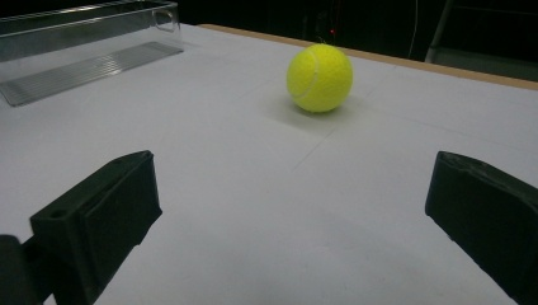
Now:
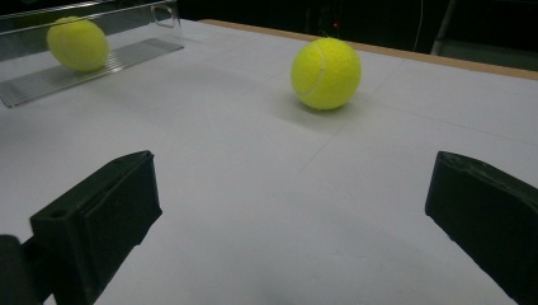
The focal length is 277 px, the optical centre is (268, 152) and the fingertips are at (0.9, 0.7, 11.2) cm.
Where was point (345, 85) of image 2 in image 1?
[338, 89]
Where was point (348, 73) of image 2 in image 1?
[340, 77]
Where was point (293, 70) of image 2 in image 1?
[288, 74]
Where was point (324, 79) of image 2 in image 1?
[317, 82]
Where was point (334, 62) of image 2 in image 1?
[327, 67]
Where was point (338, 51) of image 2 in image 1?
[331, 56]
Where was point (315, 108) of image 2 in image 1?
[309, 111]
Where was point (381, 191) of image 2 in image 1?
[372, 191]
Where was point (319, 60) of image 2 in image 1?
[312, 64]
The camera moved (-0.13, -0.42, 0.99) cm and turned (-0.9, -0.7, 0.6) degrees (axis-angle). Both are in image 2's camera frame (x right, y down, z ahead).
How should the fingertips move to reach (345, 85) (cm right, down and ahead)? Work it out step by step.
Same point in image 1: (338, 89)
Lens distortion: small
Without the rotation = (338, 89) rotated by (0.9, 0.7, -0.6) degrees = (341, 83)
Parallax in x = 341 − 345 = -4 px, too small to triangulate
Estimated depth ≈ 24.3 cm
Right of the camera = (x − centre x) × depth ÷ focal length = (345 − 268) × 24.3 ÷ 277 = 6.8 cm
Down from the camera = (y − centre y) × depth ÷ focal length = (85 − 152) × 24.3 ÷ 277 = -5.9 cm
From the fingertips = (right, down, depth) − fingertips = (6.8, -5.9, 24.3) − (0.9, 0.7, 11.2) = (5.9, -6.6, 13.1) cm
Between the fingers? no
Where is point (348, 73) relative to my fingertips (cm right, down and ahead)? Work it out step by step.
Same point in image 1: (340, 77)
Lens distortion: small
Without the rotation = (340, 77) rotated by (0.9, 0.7, -0.6) degrees = (343, 71)
Parallax in x = 343 − 348 = -5 px, too small to triangulate
Estimated depth ≈ 23.9 cm
Right of the camera = (x − centre x) × depth ÷ focal length = (348 − 268) × 23.9 ÷ 277 = 6.9 cm
Down from the camera = (y − centre y) × depth ÷ focal length = (73 − 152) × 23.9 ÷ 277 = -6.8 cm
From the fingertips = (right, down, depth) − fingertips = (6.9, -6.8, 23.9) − (0.9, 0.7, 11.2) = (6.0, -7.5, 12.7) cm
Between the fingers? no
